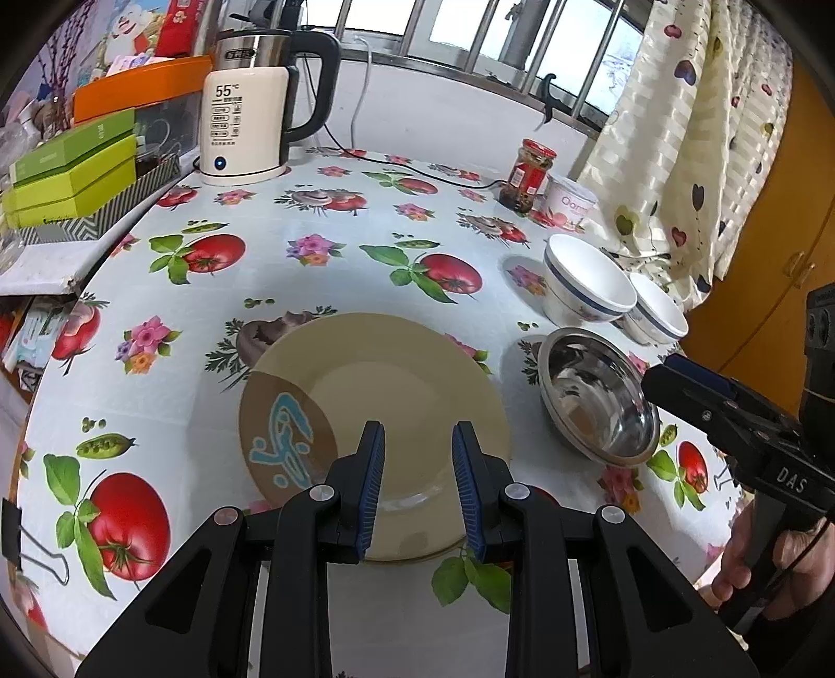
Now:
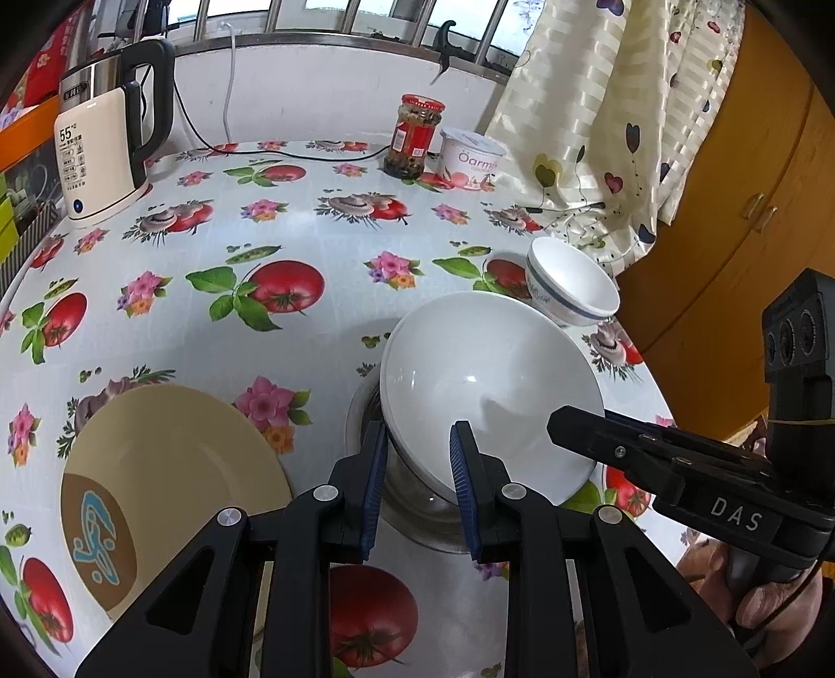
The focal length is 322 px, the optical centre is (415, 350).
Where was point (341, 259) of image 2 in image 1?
[489, 264]
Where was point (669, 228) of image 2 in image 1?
[722, 282]
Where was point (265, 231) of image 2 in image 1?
[421, 229]
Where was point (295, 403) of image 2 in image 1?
[478, 358]
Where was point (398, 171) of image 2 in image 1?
[513, 204]
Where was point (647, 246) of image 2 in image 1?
[704, 295]
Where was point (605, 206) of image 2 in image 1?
[670, 257]
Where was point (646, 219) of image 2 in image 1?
[705, 270]
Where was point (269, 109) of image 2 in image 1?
[395, 127]
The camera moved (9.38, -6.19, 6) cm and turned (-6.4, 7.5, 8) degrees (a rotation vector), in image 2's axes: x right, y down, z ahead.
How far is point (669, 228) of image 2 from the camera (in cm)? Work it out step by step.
Match in image 1: (722, 282)
Lens distortion: too large to triangulate
Depth by eye ≈ 70.4 cm
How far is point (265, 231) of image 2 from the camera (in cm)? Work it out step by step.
Match in image 1: (421, 229)
Lens distortion: too large to triangulate
Depth by eye ≈ 29.4 cm
